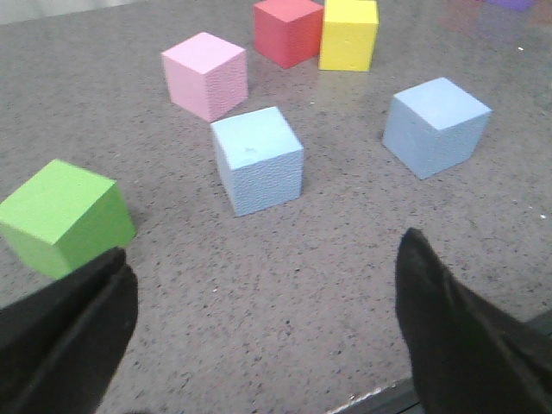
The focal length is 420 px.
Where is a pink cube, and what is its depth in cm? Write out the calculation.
Location: (205, 66)
Edges: (167, 84), (246, 70)
Apparent span = √((246 - 167)² + (84 - 70)²) = 80 px
Real span ≈ 8.6 cm
Depth = focal length · real span / apparent span = 420 · 8.6 / 80 = 45.1 cm
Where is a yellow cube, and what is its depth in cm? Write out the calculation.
Location: (351, 21)
Edges: (323, 32), (375, 37)
Apparent span = √((375 - 323)² + (37 - 32)²) = 52 px
Real span ≈ 6.0 cm
Depth = focal length · real span / apparent span = 420 · 6.0 / 52 = 48.5 cm
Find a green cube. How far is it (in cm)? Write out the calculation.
Location: (65, 216)
Edges: (7, 243), (118, 189)
Apparent span = √((118 - 7)² + (243 - 189)²) = 123 px
Real span ≈ 8.7 cm
Depth = focal length · real span / apparent span = 420 · 8.7 / 123 = 29.7 cm
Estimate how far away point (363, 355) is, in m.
0.282
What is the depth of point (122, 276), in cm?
9.2
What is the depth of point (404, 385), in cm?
27.5
